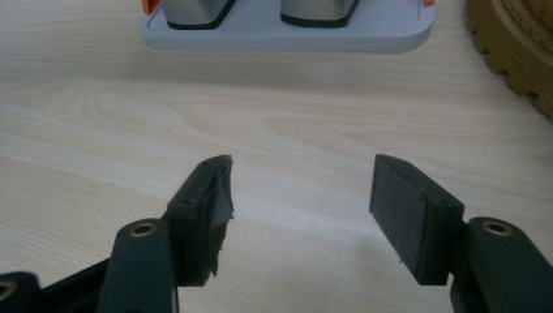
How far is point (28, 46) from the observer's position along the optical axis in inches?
11.91

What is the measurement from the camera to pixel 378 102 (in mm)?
171

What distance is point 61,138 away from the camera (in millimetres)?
217

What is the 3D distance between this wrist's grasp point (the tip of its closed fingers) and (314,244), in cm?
4.6

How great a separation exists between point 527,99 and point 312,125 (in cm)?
11.5

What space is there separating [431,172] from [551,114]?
66 mm

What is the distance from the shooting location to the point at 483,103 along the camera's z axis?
0.155 m

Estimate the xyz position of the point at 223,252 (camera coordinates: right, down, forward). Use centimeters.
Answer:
(-2.7, 5.0, 14.6)

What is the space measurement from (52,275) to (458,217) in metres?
0.203

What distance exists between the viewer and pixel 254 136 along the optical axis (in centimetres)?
17.9

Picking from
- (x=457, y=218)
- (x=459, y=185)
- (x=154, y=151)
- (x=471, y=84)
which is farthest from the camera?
(x=154, y=151)

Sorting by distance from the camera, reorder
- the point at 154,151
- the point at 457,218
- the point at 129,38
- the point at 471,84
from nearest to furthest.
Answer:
the point at 457,218 → the point at 471,84 → the point at 154,151 → the point at 129,38

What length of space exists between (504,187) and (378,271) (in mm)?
72

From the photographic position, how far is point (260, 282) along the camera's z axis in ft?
0.445

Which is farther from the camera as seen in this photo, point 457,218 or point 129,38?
point 129,38

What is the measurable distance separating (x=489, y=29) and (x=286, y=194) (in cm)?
14.7

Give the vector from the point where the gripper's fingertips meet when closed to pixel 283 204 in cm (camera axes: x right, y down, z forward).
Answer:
(-0.5, 1.9, 4.0)

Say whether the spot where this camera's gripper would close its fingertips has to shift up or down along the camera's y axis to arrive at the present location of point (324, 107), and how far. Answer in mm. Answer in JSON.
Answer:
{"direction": "up", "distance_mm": 37}

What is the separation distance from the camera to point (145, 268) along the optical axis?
0.178 ft

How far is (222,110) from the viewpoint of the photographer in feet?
0.641

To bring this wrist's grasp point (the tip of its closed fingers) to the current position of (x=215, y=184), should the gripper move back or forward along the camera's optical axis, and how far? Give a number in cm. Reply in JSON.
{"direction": "back", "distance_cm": 3.0}

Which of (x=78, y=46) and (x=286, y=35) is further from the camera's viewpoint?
(x=78, y=46)

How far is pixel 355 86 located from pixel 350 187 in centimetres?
6.9

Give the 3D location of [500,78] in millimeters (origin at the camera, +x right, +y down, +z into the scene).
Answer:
(128, -44, 160)

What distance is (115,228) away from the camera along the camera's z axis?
0.550 ft

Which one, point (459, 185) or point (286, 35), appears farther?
point (286, 35)

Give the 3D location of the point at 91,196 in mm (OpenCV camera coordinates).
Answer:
(-120, 26, 184)
